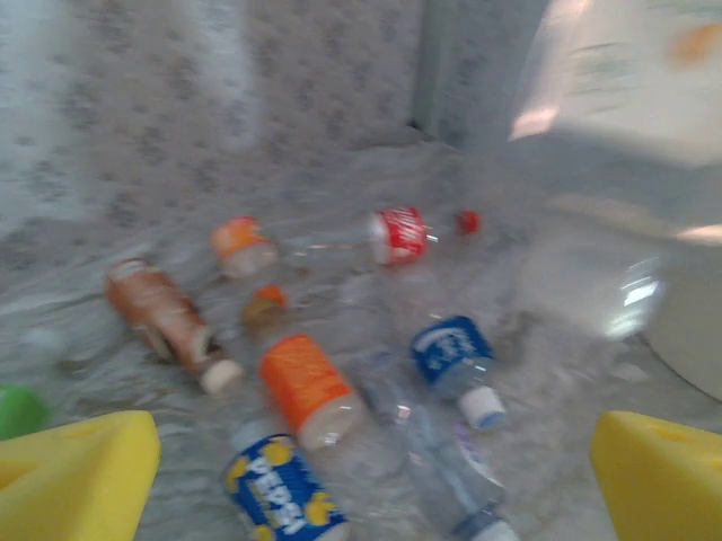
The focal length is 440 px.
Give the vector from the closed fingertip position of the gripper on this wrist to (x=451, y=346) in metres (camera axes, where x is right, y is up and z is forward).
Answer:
(0.071, -0.029, 0.285)

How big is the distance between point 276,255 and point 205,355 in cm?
13.8

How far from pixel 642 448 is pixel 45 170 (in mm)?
554

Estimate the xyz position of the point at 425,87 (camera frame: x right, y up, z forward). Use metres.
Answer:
(0.107, 0.332, 0.795)

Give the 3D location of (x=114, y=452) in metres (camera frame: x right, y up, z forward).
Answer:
(-0.046, -0.033, 0.080)

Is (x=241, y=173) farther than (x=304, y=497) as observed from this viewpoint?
Yes

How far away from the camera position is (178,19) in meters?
0.470

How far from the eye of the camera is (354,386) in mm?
414

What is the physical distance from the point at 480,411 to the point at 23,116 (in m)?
0.498

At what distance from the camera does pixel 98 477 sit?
0.076 m

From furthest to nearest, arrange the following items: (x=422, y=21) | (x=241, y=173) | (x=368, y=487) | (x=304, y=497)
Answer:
(x=422, y=21), (x=241, y=173), (x=368, y=487), (x=304, y=497)

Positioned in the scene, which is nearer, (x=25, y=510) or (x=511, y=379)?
(x=25, y=510)

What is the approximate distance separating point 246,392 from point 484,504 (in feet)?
0.729

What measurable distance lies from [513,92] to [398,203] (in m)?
0.279

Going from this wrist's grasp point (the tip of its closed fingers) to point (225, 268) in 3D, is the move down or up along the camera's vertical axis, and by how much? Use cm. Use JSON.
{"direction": "up", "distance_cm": 3.8}

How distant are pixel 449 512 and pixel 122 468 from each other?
30.0 cm

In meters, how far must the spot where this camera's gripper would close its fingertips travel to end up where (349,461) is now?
0.296

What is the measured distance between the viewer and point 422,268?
1.741 ft

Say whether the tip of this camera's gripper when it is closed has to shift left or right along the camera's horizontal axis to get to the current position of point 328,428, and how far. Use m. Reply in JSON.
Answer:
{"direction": "left", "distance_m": 0.030}

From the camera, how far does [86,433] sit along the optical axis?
0.079 metres

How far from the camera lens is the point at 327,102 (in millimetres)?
679

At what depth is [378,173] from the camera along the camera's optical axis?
26.83 inches

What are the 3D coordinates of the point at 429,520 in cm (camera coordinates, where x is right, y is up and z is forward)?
(4.8, -18.9, 33.3)

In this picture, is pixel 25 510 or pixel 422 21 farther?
pixel 422 21

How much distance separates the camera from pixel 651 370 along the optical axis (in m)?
0.438

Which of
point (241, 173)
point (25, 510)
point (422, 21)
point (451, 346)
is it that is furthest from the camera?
point (422, 21)

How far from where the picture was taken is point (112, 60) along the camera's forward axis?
1.463ft
